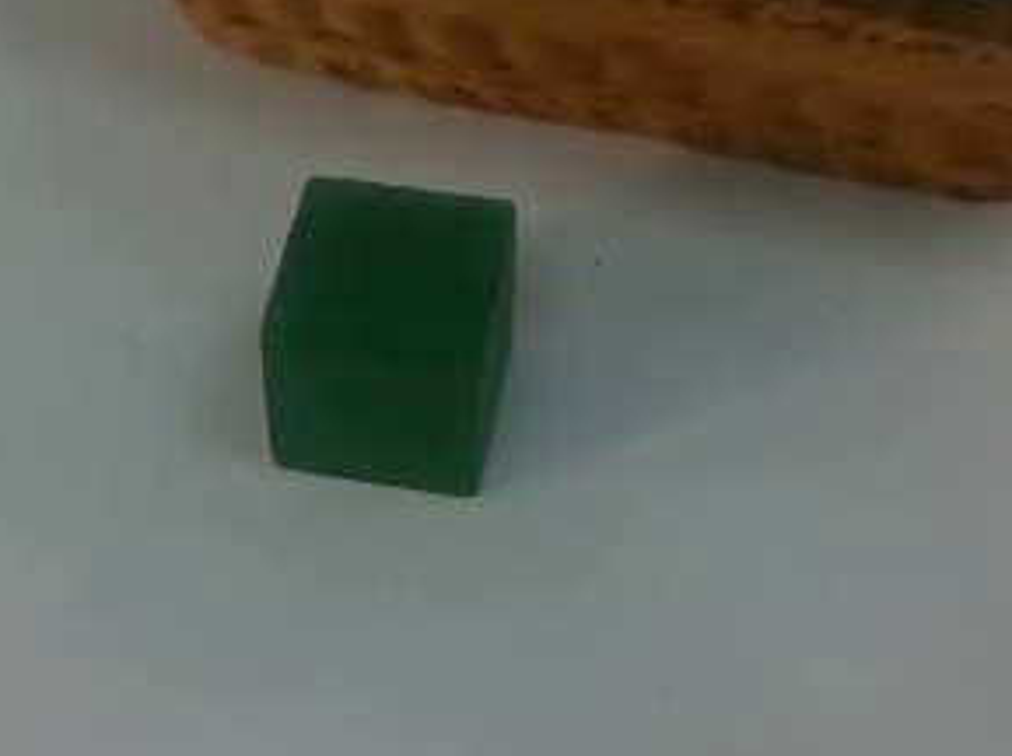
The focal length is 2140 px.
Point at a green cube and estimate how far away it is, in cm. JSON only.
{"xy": [386, 330], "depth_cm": 45.6}
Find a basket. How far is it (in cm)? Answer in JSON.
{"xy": [646, 61], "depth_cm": 51.8}
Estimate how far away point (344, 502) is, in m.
0.488
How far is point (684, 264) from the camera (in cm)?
52.9
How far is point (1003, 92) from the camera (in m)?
0.474
